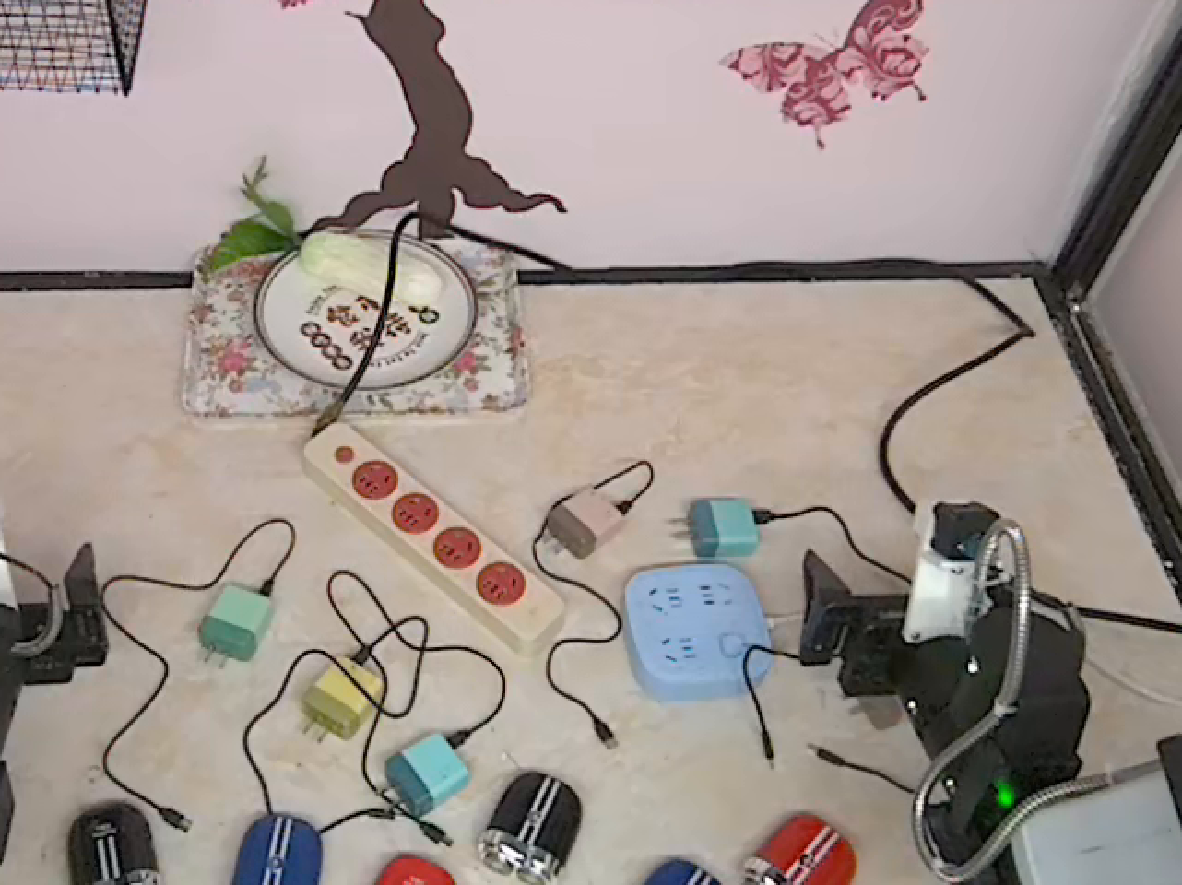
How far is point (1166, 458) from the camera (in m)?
1.160
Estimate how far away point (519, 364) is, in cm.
115.7
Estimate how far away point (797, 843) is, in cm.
87.2
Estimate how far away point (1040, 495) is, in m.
1.084
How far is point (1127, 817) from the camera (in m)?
0.608
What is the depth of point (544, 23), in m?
1.084
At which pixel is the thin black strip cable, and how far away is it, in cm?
(530, 268), 125.2 cm
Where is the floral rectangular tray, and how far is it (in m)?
(227, 369), 1.159 m
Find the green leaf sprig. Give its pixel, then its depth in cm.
(271, 233), 121.1 cm
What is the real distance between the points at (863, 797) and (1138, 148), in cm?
62.0
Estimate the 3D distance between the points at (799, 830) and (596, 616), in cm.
20.8
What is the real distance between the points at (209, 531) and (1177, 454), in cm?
83.0
